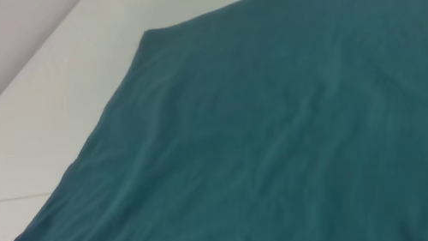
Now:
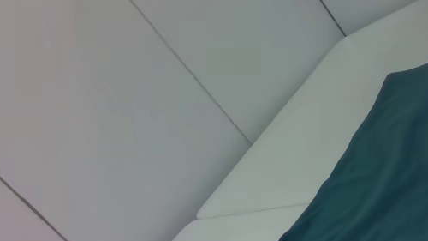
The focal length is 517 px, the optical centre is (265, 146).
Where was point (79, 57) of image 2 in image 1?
out of view
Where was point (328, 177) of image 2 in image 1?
[75, 159]
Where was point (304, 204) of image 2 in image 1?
[45, 194]
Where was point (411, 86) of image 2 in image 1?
[171, 46]
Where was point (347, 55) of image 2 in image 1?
[102, 4]
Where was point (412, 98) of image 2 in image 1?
[172, 61]
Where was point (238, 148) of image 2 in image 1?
out of view
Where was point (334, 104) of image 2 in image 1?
[85, 63]
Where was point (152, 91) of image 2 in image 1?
out of view
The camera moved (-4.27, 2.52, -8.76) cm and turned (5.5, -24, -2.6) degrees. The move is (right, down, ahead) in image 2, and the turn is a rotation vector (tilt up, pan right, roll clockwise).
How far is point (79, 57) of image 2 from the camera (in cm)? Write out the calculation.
Same point in image 1: out of view, so can't triangulate
Estimated depth ≈ 89.5 cm
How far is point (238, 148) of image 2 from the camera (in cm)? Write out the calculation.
Same point in image 1: out of view, so can't triangulate
Estimated depth ≈ 106.9 cm
